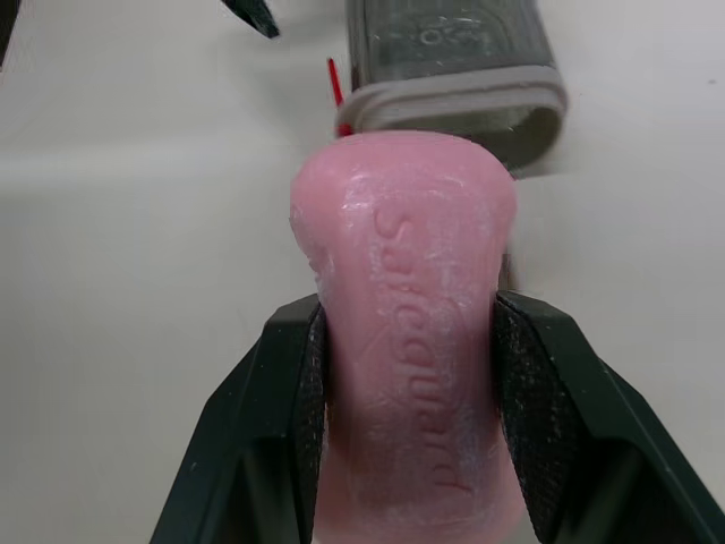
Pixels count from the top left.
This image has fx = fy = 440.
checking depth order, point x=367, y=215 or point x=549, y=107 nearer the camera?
Point x=367, y=215 is in front.
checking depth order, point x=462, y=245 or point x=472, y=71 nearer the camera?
Point x=462, y=245 is in front.
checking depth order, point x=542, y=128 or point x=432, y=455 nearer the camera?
Point x=432, y=455 is in front.
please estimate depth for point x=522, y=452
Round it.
3 inches from the camera.
